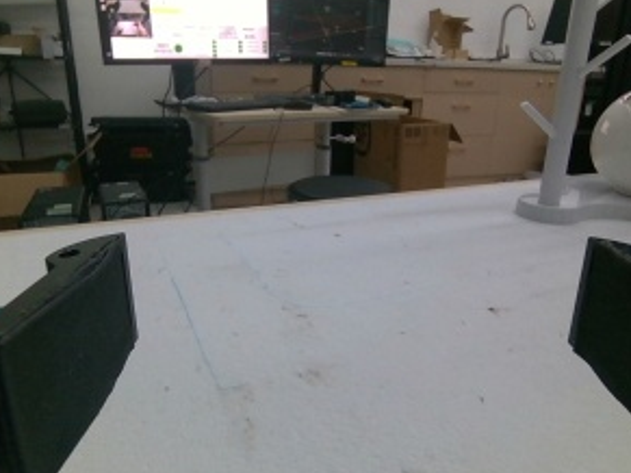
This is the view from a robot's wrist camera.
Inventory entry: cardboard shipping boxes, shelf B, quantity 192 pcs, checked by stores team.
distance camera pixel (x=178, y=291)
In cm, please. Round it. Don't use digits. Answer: Thirty-one centimetres.
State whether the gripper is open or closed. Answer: The gripper is open.
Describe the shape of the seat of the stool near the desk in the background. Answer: The stool's seat is round.
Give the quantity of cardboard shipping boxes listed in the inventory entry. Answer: 192 pcs
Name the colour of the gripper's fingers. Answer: Black
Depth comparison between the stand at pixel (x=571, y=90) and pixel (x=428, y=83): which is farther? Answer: Pixel (x=428, y=83).
